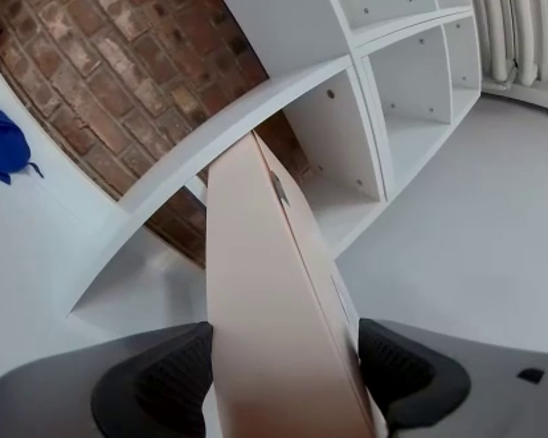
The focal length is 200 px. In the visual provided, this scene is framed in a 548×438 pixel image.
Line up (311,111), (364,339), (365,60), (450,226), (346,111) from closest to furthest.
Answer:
(364,339) → (365,60) → (346,111) → (311,111) → (450,226)

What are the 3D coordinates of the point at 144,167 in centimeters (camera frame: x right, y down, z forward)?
(-29.8, -12.1, 42.1)

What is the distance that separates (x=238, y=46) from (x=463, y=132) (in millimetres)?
1119

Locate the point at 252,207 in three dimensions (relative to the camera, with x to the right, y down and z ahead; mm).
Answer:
(-12, -7, 113)

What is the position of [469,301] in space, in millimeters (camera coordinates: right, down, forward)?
(545, 227, 390)

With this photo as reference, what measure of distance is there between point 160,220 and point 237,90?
1.226 feet

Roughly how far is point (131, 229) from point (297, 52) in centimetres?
35.0

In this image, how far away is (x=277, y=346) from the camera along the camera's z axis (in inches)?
2.76

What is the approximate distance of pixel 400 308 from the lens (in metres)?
0.488

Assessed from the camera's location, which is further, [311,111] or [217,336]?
[311,111]

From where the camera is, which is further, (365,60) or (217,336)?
(365,60)

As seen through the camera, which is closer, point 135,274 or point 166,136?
point 135,274

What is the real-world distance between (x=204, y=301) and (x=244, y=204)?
1.311ft

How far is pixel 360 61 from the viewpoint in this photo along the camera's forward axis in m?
0.215

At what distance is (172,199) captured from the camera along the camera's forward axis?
18.94 inches

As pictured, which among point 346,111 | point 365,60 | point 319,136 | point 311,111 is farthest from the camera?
point 319,136

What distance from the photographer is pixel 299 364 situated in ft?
0.205

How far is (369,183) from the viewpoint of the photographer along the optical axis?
0.357 metres

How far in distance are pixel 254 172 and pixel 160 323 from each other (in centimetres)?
34.8

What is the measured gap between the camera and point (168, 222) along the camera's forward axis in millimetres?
499

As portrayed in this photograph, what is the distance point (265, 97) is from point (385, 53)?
0.457m

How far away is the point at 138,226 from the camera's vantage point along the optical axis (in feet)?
0.621

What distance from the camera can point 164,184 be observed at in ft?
0.616
